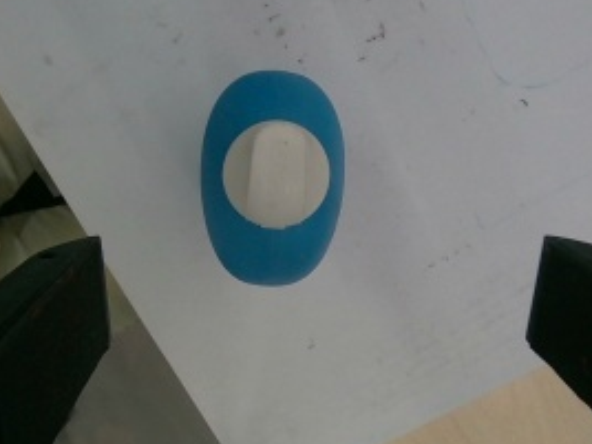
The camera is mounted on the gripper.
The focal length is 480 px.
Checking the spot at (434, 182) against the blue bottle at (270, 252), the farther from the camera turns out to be the spot at (434, 182).
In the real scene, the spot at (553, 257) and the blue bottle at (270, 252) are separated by 0.10m, point to point.
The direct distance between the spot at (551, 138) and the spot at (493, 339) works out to 0.15m.
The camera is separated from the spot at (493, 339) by 0.37m.
